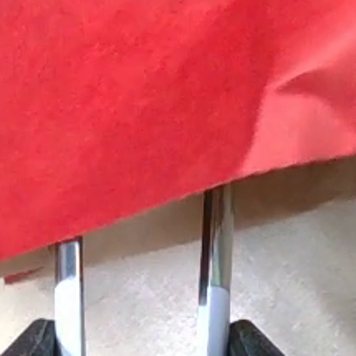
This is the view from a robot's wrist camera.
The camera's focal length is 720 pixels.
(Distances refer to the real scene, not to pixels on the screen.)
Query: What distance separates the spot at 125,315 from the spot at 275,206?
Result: 0.061 m
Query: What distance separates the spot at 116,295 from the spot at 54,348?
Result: 0.104 m
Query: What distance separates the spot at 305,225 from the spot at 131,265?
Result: 0.058 m
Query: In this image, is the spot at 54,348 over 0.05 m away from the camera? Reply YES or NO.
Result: YES
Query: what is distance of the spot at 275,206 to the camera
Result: 0.205 m
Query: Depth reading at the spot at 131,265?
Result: 0.226 m
